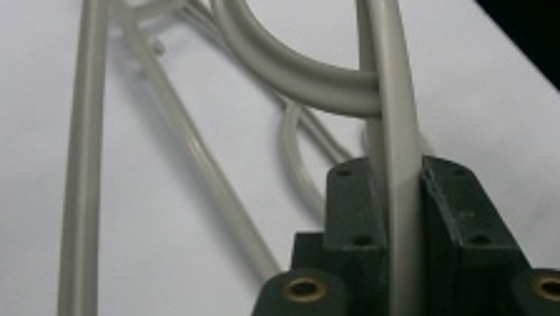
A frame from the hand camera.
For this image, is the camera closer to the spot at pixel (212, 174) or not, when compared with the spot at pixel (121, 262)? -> nope
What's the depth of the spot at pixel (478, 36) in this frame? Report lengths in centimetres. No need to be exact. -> 55 cm
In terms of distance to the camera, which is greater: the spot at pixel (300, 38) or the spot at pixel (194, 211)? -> the spot at pixel (300, 38)
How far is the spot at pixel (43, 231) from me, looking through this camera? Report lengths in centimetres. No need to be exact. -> 26 cm
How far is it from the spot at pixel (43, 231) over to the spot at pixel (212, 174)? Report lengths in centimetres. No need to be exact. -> 9 cm
